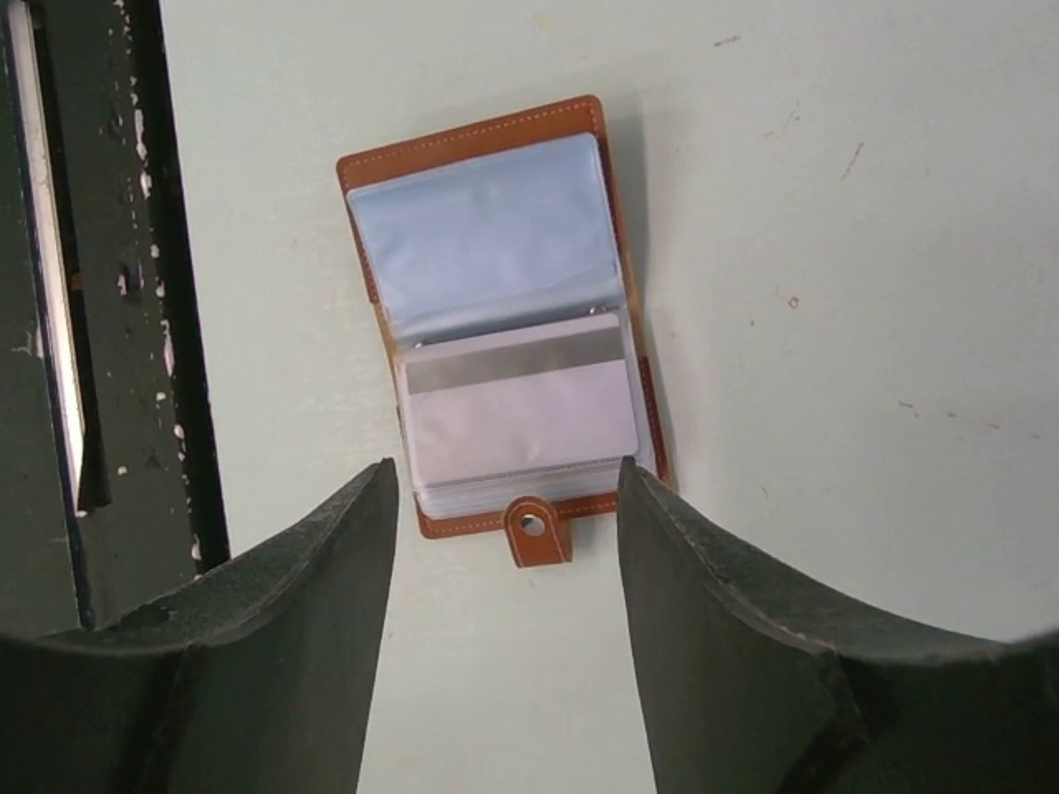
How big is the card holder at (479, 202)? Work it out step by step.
Actual size ≈ 16.6 cm
Edges: (466, 127), (567, 559)
Size in the image = √((567 - 466)² + (559 - 127)²) = 444 px
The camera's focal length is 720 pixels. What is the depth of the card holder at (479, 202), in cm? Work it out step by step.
Depth = focal length × actual size / size in the image = 720 × 16.6 / 444 = 26.9 cm
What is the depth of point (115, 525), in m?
0.320
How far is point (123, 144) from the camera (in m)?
0.316
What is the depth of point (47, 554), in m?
0.321
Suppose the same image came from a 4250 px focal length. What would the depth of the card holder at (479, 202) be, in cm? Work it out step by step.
Depth = focal length × actual size / size in the image = 4250 × 16.6 / 444 = 158.9 cm
